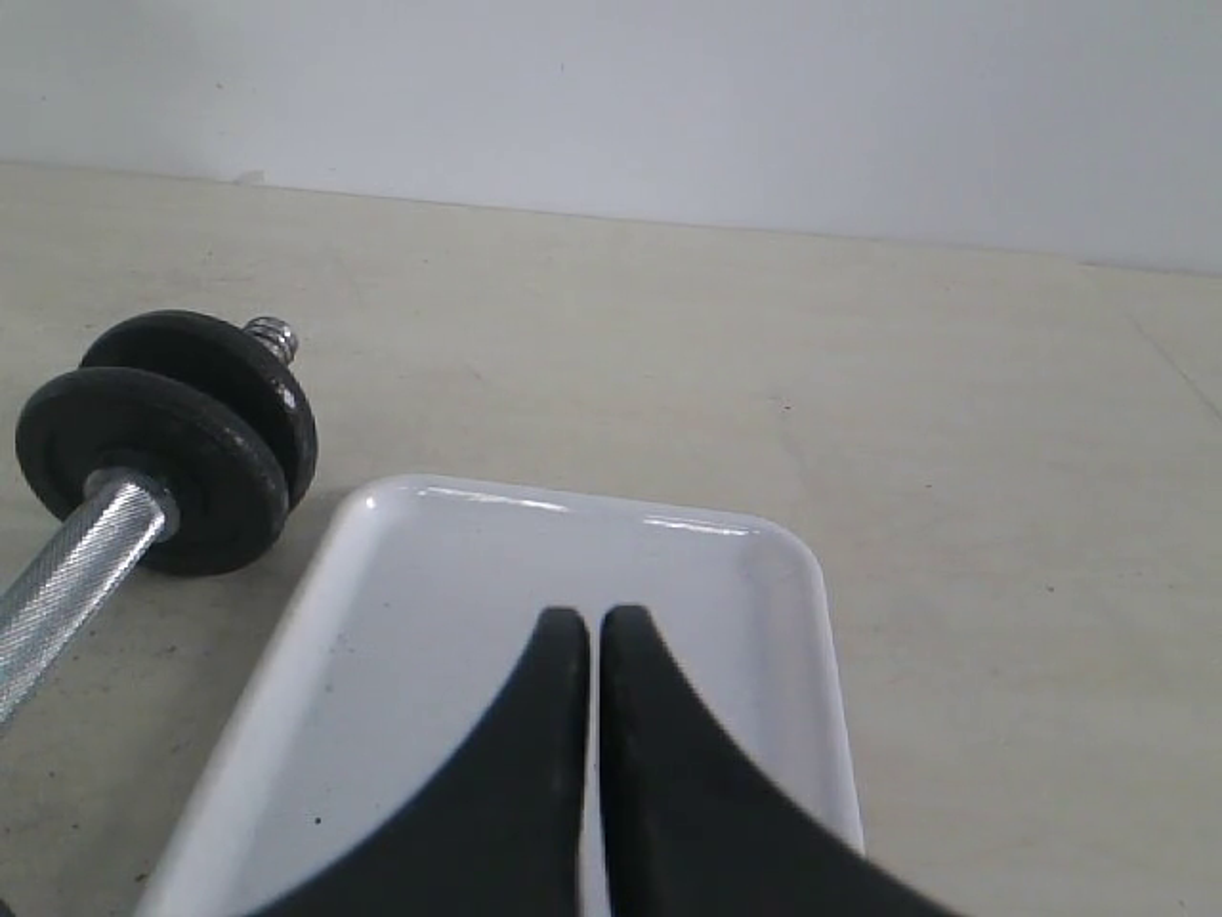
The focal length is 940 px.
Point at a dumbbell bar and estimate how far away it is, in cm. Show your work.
Position in the image: (180, 428)
Endpoints: (49, 382), (175, 571)
Span in pixels = sqrt((175 - 49)**2 + (571 - 382)**2) = 227 px
Real span ~ 8.1 cm
Distance = focal length * real span / span in pixels = 940 * 8.1 / 227 = 33.5 cm
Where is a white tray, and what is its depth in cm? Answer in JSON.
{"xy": [434, 572], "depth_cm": 37.2}
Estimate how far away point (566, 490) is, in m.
0.421
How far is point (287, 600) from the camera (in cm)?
35.5
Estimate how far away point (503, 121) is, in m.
0.634
